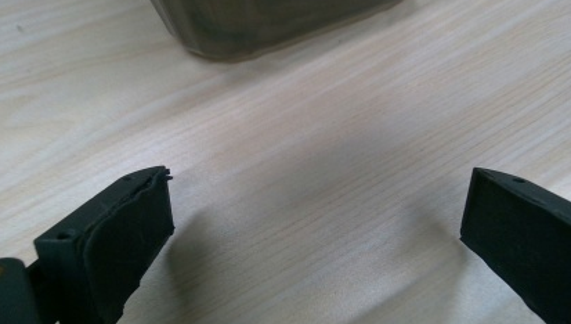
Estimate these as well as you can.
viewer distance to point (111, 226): 2.5 in.
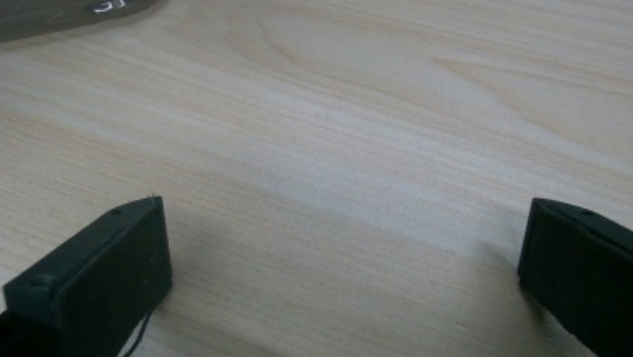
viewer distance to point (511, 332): 3.6 in.
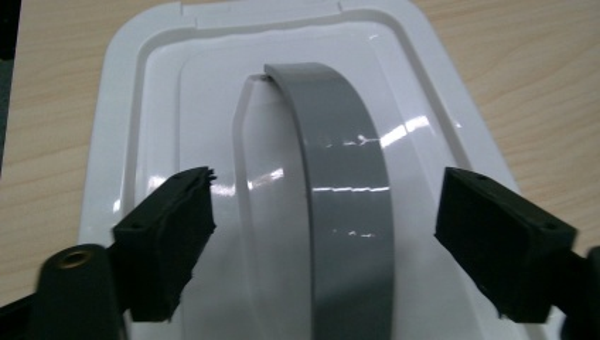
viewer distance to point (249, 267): 4.8 in.
